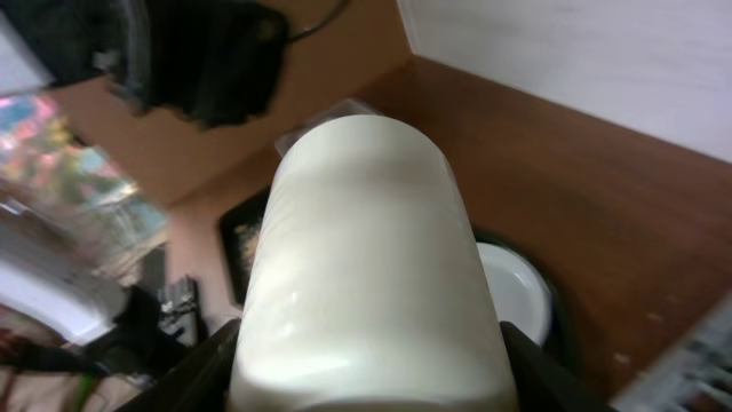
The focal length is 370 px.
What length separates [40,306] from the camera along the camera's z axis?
15.62 inches

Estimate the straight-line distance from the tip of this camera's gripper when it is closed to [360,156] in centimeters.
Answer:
4.8

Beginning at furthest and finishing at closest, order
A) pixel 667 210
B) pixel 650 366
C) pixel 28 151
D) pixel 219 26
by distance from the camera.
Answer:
pixel 28 151, pixel 667 210, pixel 650 366, pixel 219 26

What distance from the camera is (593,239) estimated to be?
466 millimetres

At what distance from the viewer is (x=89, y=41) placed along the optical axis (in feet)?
0.630

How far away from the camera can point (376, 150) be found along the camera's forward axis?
100mm

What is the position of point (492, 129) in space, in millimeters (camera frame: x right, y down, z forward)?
(243, -141, 696)

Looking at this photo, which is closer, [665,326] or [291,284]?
[291,284]

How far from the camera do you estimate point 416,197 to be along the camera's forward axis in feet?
0.297

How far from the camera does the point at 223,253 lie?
722mm

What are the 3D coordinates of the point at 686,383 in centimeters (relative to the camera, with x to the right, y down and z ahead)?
(26.1, 14.4, 29.7)

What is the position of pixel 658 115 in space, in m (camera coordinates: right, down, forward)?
(0.418, -0.127, 0.520)

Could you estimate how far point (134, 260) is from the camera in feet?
8.025

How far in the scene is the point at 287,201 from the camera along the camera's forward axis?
0.099 meters

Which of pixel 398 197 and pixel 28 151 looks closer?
pixel 398 197

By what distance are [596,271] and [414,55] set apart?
2.681ft

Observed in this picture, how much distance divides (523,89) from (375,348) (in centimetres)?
79.3

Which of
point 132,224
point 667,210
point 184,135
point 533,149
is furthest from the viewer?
point 132,224

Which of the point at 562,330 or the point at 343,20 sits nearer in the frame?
the point at 562,330

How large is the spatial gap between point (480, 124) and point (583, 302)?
0.405 meters

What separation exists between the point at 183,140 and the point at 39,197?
1998mm

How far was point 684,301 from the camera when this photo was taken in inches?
15.00

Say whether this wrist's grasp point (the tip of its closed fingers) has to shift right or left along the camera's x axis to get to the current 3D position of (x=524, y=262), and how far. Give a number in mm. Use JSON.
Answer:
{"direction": "right", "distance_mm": 198}

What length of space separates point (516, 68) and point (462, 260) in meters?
0.753

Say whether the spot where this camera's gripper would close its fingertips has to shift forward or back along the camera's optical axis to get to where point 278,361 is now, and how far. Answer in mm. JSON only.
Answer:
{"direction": "back", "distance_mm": 30}

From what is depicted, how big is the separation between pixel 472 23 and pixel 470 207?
429mm

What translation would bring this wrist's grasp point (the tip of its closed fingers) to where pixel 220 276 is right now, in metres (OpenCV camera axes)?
(-0.265, 0.098, 0.595)
